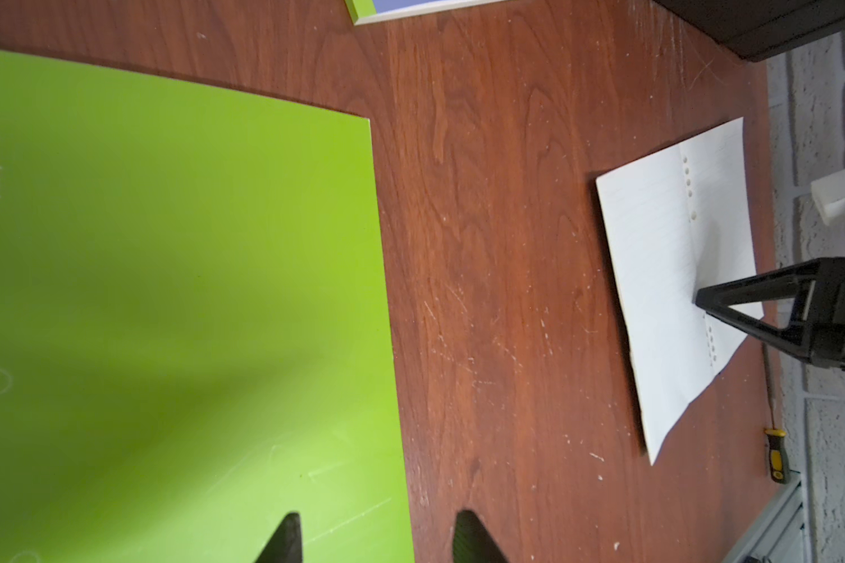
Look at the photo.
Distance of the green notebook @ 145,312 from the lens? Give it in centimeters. 12.3 centimetres.
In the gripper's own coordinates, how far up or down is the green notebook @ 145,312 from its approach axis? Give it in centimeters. About 3.1 centimetres up.
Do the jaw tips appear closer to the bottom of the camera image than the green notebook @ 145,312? Yes.
